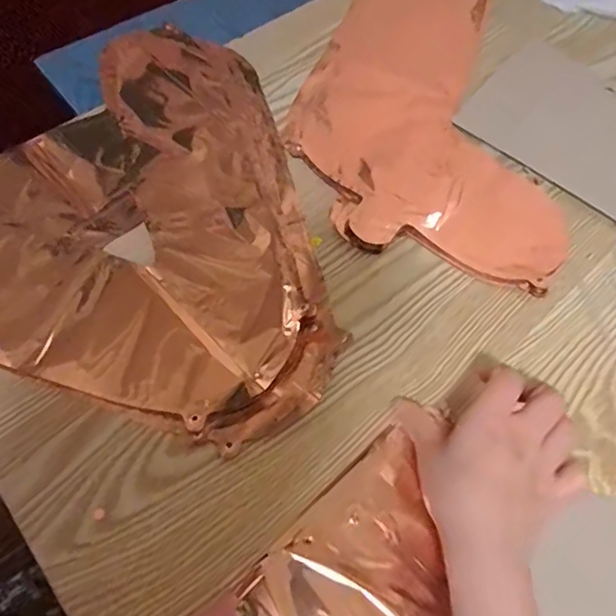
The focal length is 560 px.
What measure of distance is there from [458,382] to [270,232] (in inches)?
7.23

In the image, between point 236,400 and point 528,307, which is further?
point 528,307

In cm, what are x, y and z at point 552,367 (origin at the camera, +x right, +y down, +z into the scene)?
(18.1, 4.2, 44.1)

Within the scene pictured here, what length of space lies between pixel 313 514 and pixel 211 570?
0.07 meters

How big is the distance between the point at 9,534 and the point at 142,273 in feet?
1.72

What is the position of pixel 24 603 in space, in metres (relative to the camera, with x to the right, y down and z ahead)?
(-0.237, 0.243, 0.475)

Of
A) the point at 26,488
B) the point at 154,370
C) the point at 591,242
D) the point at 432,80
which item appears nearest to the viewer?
the point at 26,488

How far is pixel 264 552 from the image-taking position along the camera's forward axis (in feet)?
1.17

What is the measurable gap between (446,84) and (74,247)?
0.41m

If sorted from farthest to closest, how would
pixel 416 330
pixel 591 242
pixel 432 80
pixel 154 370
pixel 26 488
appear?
pixel 432 80 > pixel 591 242 > pixel 416 330 > pixel 154 370 > pixel 26 488

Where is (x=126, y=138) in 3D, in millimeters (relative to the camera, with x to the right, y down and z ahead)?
(-162, -152, 472)

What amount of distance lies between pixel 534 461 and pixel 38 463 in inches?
12.01

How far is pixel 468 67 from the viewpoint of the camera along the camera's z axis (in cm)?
58.8

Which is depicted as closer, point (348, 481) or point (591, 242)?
point (348, 481)

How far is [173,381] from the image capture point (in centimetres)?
38.8

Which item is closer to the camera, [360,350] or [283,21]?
[360,350]

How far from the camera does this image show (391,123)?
0.53 m

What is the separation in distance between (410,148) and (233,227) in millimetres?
189

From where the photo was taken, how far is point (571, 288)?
0.47 m

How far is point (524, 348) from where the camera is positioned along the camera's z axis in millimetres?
444

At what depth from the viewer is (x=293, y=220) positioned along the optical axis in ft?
1.52

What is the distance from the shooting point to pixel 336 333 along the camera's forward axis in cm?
42.2

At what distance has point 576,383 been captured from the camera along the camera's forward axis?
0.44 metres
